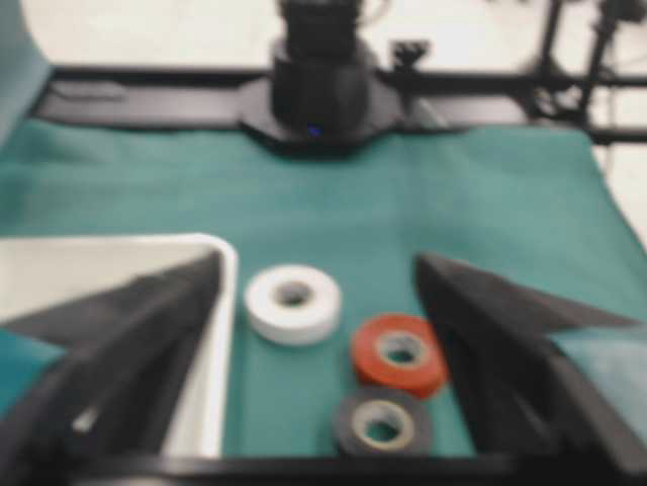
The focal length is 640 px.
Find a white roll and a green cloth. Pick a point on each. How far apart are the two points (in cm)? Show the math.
White roll: pixel (293, 301), depth ≈ 55.8 cm
Green cloth: pixel (511, 201), depth ≈ 68.8 cm
Offset in the image plane ≈ 24.7 cm
Depth offset = 68.8 - 55.8 = 13.0 cm
Straight-line distance = √(offset in the image plane² + depth offset²) = √(24.7² + 13.0²) = 27.9 cm
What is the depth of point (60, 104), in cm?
86.5
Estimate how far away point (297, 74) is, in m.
0.747
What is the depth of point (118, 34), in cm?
283.2
